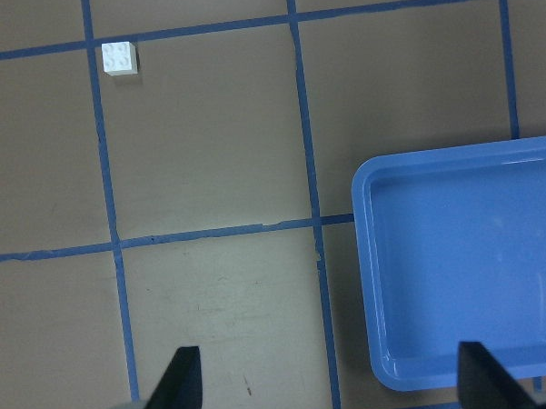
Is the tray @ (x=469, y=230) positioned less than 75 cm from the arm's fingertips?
yes
